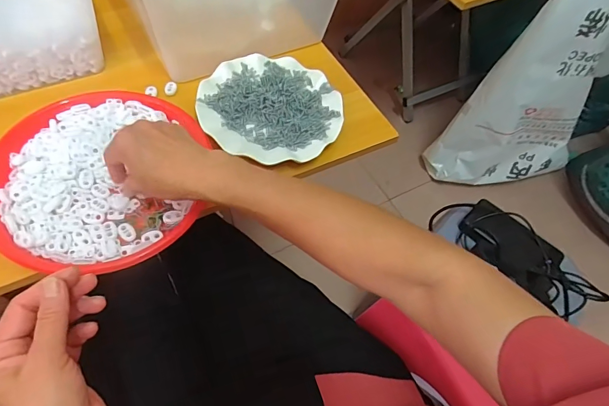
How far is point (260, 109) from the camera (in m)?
0.50
